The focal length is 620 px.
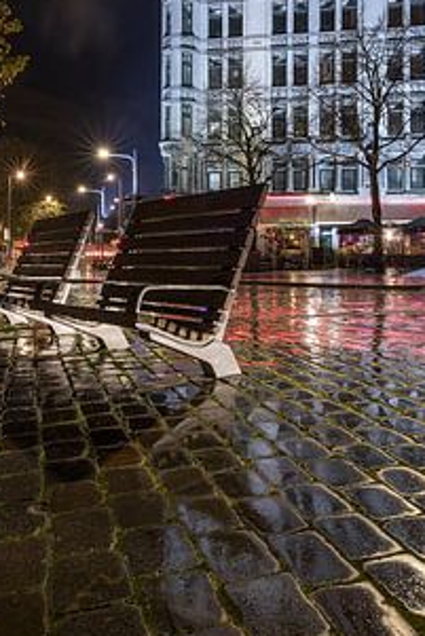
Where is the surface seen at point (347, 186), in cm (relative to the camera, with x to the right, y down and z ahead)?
(942, -916, 4246)

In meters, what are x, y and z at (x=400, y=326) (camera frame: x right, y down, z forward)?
(2.53, 0.09, 8.39)

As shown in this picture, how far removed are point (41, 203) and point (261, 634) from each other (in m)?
53.5

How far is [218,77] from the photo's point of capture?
44.5 meters

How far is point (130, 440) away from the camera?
3298 mm

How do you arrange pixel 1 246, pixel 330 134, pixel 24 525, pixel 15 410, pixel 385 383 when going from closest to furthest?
pixel 24 525 → pixel 15 410 → pixel 385 383 → pixel 330 134 → pixel 1 246

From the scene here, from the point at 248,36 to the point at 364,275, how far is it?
27863 mm

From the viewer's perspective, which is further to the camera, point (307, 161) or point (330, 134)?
point (307, 161)

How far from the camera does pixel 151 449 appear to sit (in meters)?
3.17

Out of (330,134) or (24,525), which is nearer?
(24,525)

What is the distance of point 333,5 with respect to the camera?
42796mm

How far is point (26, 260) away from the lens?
722cm

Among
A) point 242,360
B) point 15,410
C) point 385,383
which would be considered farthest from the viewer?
point 242,360

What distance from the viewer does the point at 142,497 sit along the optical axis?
2596 mm

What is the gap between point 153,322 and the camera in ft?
15.4

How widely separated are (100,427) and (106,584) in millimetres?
1614

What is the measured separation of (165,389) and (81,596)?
2573mm

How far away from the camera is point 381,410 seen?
12.7 ft

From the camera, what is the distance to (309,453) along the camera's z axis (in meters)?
3.09

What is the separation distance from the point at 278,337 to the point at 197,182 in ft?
126

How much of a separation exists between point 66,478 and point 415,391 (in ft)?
8.46

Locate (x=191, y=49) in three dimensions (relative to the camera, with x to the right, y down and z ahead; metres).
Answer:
(-1.54, -19.67, 43.85)

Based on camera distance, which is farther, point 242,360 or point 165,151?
point 165,151
